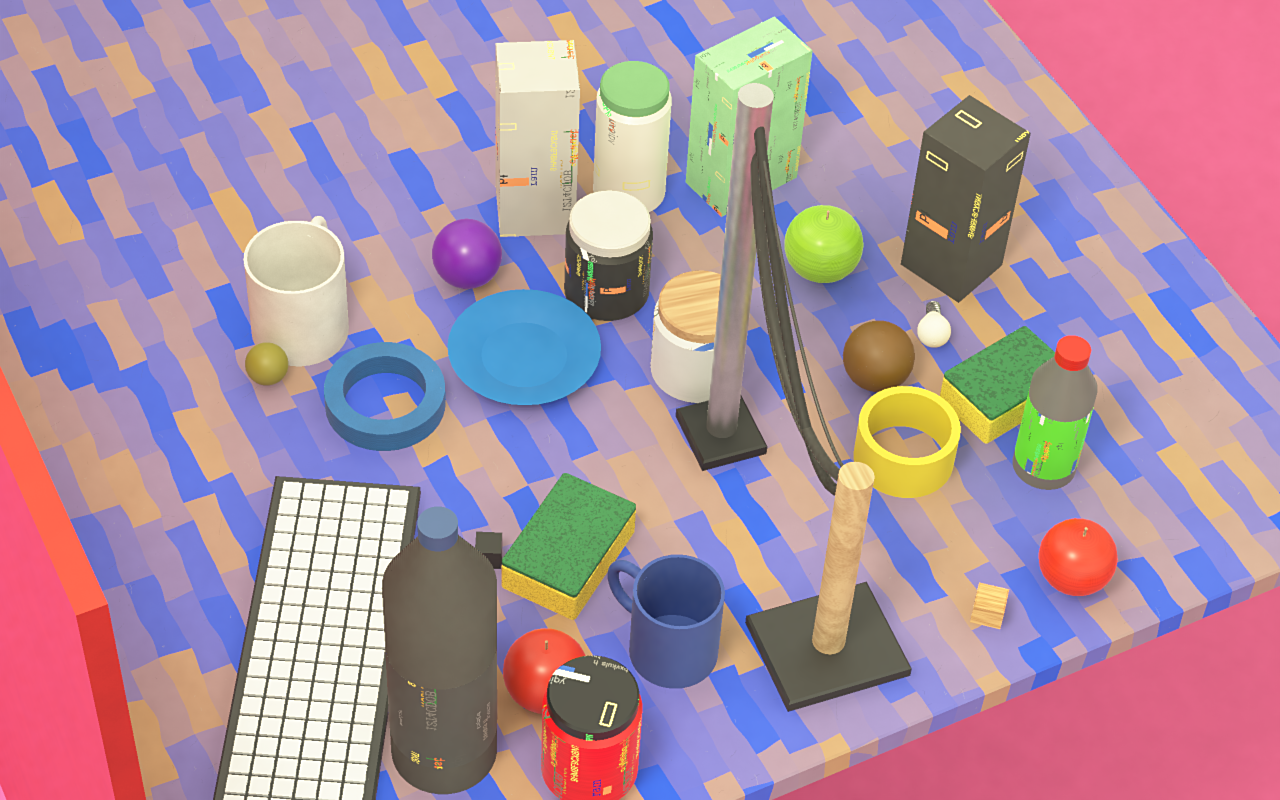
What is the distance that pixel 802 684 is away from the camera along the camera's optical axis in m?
2.224

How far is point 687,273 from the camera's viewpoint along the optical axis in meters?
2.407

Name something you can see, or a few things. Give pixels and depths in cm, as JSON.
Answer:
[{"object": "cube", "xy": [490, 547], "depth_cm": 229.2}, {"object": "bottle", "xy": [441, 657], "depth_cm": 200.5}]

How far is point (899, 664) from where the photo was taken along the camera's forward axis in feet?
7.352

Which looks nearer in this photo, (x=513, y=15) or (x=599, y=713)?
(x=599, y=713)

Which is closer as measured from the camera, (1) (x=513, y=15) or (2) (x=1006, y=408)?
(2) (x=1006, y=408)

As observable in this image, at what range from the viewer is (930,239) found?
250.4 centimetres

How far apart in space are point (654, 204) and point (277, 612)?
1.958ft

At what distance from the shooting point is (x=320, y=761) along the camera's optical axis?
215.3 cm

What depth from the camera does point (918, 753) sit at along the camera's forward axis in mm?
3030

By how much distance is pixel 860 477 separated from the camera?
6.816 feet

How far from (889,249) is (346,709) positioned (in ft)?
2.435

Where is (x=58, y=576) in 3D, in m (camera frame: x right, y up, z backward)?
(-0.350, -0.106, -1.584)

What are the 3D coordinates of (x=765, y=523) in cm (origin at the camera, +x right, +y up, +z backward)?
(11.2, -11.0, -235.0)

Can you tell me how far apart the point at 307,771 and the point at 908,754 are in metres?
1.061

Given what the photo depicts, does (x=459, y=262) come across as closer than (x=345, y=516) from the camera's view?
No

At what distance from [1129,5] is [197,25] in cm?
165.3

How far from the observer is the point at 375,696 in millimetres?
2196
